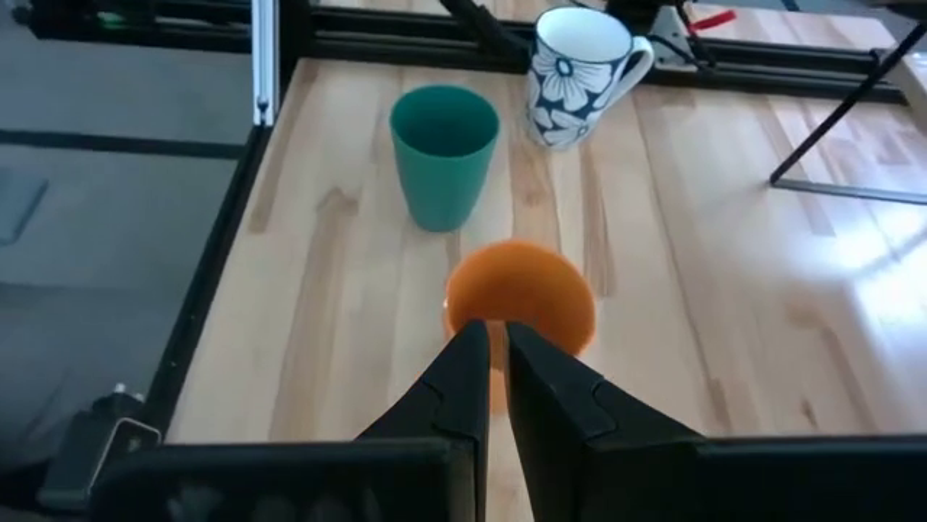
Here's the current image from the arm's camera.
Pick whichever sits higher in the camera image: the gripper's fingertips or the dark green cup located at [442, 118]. The dark green cup located at [442, 118].
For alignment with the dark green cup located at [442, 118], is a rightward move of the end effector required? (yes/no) No.
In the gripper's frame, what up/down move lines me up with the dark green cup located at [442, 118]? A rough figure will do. 3 cm up.
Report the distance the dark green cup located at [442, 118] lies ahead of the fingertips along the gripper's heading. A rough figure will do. 29 cm.
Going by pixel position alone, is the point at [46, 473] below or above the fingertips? Below.
